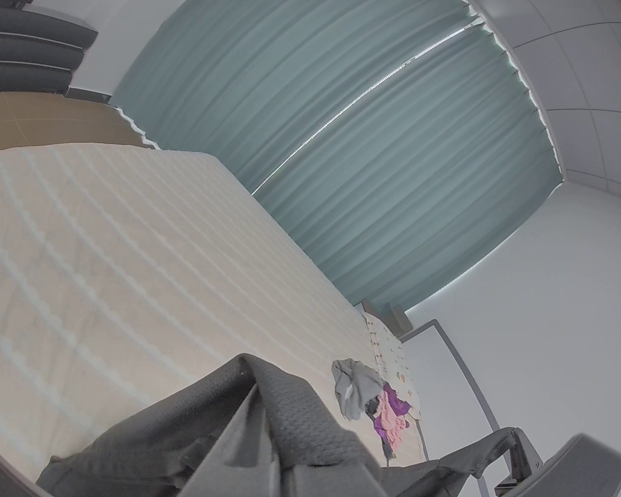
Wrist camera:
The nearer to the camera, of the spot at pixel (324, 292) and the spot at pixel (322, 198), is the spot at pixel (324, 292).
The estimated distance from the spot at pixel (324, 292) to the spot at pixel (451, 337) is 109 cm.
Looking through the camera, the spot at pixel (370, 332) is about 142 cm away.
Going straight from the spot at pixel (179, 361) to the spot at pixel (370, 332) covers 135 cm.
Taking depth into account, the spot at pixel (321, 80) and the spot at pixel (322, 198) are 86 cm apart.
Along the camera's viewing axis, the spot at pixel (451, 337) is 140 cm out.
